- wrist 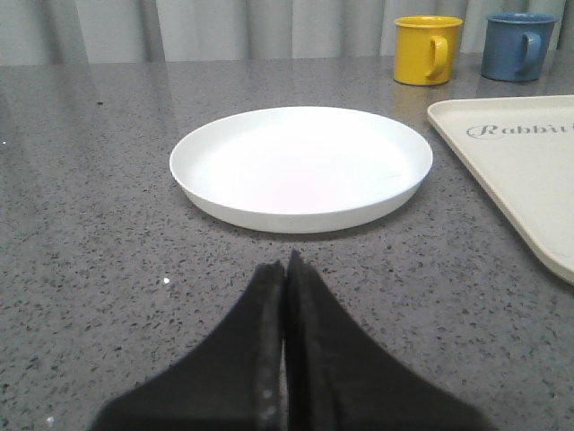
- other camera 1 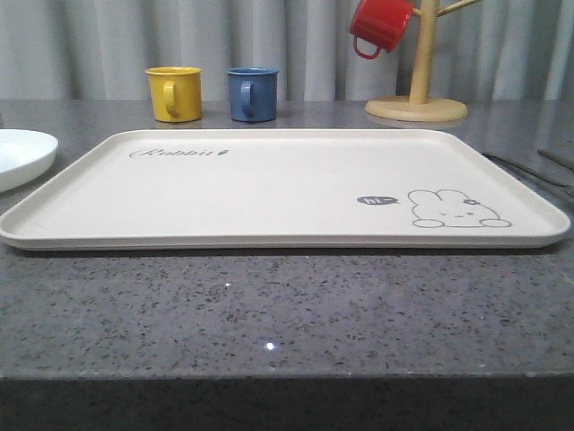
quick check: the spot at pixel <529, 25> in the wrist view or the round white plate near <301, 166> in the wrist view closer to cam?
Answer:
The round white plate near <301, 166> in the wrist view.
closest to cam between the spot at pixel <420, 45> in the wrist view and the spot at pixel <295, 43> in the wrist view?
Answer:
The spot at pixel <420, 45> in the wrist view.
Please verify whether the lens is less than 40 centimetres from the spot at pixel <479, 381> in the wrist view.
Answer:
Yes.
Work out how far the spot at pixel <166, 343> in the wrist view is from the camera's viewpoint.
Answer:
18.9 centimetres.
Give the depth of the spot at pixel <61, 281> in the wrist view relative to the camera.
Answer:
22.8 centimetres.
